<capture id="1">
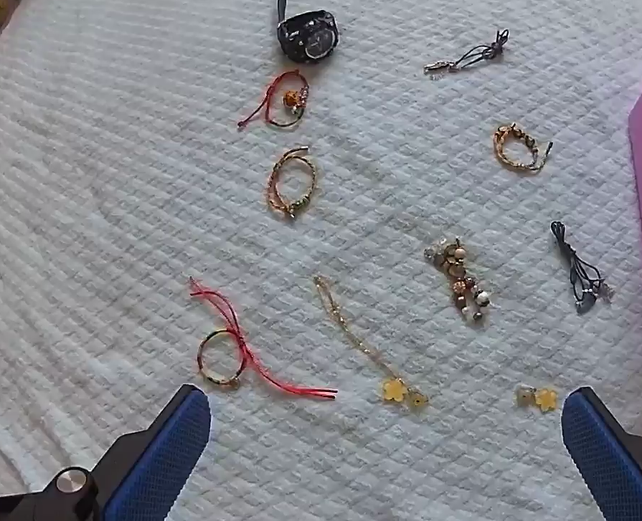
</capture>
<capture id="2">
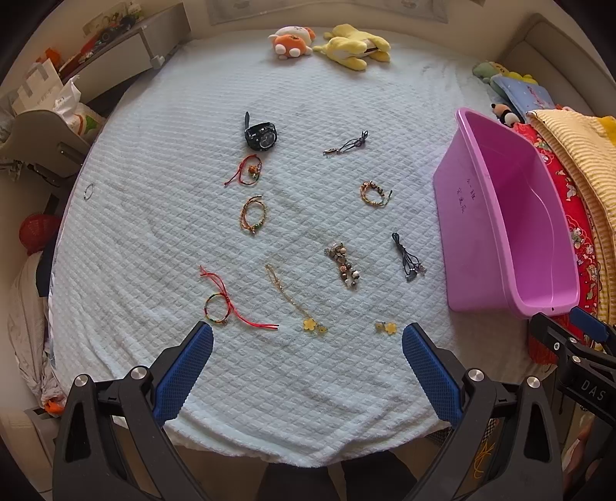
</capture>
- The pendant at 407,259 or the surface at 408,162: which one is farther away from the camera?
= surface at 408,162
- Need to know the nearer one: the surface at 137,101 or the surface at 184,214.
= surface at 184,214
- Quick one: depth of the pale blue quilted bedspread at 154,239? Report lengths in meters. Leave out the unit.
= 0.404
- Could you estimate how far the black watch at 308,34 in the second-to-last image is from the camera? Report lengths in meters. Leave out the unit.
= 0.436
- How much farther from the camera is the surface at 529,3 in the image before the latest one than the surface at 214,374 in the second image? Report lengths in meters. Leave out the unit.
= 0.133
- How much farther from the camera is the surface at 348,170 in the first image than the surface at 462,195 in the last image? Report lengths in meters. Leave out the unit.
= 0.100
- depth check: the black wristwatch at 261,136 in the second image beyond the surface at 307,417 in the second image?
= Yes
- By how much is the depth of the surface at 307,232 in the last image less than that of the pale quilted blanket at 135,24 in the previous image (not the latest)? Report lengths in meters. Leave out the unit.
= 0.130
